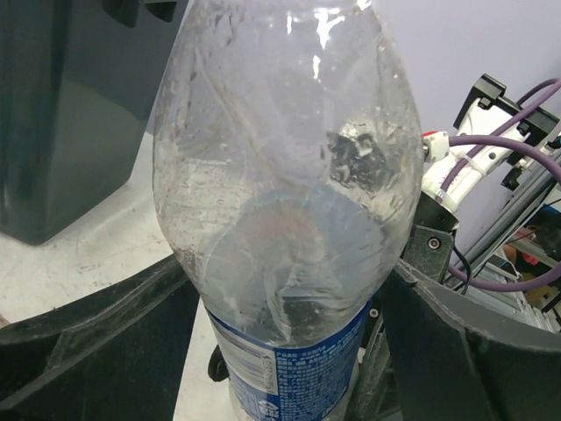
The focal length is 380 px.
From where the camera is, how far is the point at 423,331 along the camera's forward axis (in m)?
0.09

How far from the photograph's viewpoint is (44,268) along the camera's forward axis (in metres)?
0.47

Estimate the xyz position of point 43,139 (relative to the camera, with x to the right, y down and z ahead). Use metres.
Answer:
(-0.234, -0.070, 0.385)

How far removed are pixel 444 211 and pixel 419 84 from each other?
47.6 cm

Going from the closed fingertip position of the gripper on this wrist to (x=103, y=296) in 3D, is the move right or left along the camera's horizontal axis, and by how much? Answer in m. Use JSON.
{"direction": "left", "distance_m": 0.047}

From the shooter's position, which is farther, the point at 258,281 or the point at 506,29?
the point at 506,29

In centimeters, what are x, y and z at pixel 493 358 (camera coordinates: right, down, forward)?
(3.3, 2.3, 5.7)

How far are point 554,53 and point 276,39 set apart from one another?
2.576 ft

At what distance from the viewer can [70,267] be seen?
1.588 feet

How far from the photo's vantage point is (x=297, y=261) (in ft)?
0.28

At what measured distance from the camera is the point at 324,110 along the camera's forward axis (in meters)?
0.07

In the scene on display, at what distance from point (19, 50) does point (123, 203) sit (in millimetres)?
305

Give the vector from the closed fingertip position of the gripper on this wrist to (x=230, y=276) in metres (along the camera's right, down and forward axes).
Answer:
(-0.014, -0.003, -0.060)

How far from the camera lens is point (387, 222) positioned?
0.295ft

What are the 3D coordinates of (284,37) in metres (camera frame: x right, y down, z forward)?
(0.001, -0.033, 0.073)

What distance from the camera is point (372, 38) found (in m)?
0.08

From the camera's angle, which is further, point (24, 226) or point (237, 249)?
point (24, 226)

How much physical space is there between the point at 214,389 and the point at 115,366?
39.3 centimetres

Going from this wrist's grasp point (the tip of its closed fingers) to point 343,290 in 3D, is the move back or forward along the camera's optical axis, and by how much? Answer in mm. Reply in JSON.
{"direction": "back", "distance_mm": 56}

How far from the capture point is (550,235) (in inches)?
49.99

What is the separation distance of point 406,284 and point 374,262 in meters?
0.02

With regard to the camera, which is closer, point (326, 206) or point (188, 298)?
point (326, 206)

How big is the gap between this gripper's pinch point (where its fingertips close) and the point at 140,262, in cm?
43.4

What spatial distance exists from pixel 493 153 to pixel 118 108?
1.417 ft

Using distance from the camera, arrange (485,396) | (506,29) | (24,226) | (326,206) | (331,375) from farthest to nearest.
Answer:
(506,29), (24,226), (331,375), (326,206), (485,396)

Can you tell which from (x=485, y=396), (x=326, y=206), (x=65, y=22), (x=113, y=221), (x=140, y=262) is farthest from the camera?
(x=113, y=221)

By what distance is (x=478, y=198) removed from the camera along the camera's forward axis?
2.507 feet
